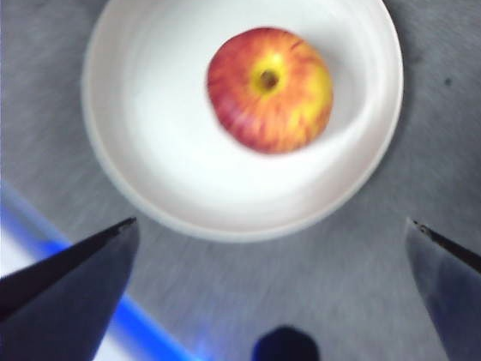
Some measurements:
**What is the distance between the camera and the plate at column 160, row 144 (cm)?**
26.6 cm

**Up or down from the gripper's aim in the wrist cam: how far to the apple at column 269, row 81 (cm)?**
up 3.5 cm

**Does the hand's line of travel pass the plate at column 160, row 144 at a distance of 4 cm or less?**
no

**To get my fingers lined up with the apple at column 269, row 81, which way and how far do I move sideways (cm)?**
left 0.6 cm

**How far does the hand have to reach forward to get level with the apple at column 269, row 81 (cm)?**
8.3 cm

